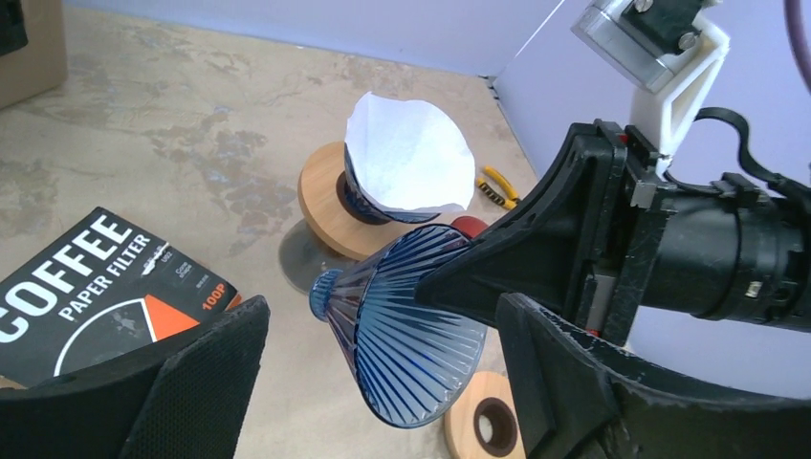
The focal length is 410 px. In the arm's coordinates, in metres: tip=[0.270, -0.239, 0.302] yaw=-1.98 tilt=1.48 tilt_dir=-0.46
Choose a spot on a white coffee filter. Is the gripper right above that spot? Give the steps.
White coffee filter: pixel (406, 153)
Where the gripper would land: (349, 336)
Error right in the image ≈ 0.041 m
Error up in the image ≈ 0.159 m
Image right, in the arm's axes = (cos(yaw), sin(yaw)) = (cos(-1.98), sin(-1.98)) = (-0.398, -0.917)
Image up, in the arm's axes = (-sin(yaw), cos(yaw)) = (0.917, -0.398)
Move = error right * image right + error up * image up = 0.041 * (-0.398, -0.917) + 0.159 * (0.917, -0.398) = (0.129, -0.101) m
Target = tip + move = (0.270, -0.239) + (0.129, -0.101) = (0.399, -0.340) m
Distance to move = sqrt(0.129^2 + (-0.101)^2) = 0.164 m
Lined up (within 0.02 m)? 0.164 >= 0.02, so no
